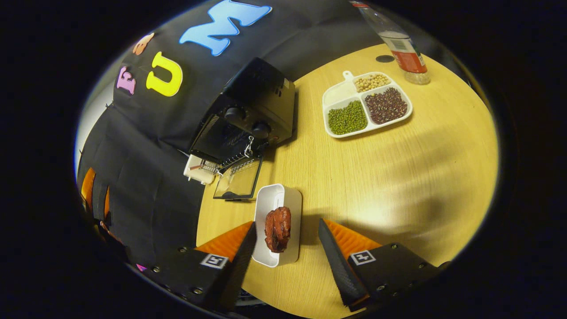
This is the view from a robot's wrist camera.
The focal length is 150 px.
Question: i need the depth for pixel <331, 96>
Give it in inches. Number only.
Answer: 9.5

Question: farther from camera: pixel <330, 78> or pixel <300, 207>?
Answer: pixel <330, 78>

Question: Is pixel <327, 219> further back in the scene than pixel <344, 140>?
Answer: No.

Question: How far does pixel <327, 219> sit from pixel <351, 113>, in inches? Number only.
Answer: 7.3

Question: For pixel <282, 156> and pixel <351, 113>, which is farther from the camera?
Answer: pixel <282, 156>

